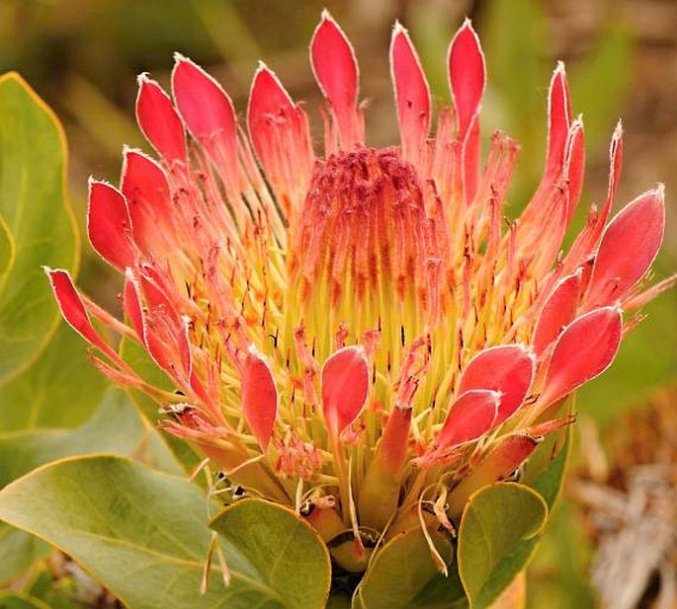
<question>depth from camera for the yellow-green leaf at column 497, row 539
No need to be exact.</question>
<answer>14 inches</answer>
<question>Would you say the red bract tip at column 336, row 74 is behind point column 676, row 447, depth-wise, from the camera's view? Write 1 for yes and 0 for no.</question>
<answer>0</answer>
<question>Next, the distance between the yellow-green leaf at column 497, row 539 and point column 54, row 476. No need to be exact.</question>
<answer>3 inches</answer>
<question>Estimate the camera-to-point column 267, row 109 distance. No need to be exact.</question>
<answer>15 inches</answer>
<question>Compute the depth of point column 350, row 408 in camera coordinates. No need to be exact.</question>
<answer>13 inches</answer>
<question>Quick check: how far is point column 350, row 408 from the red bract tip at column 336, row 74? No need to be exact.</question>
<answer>3 inches</answer>
